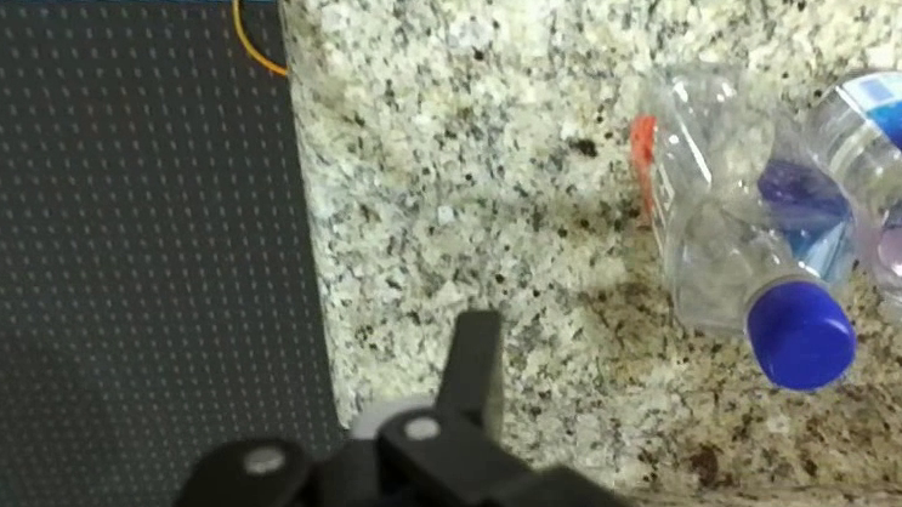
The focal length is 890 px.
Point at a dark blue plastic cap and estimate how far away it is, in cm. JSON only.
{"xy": [795, 325], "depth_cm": 26.5}
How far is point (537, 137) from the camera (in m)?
0.418
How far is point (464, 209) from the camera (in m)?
0.435
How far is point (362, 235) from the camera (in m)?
0.436
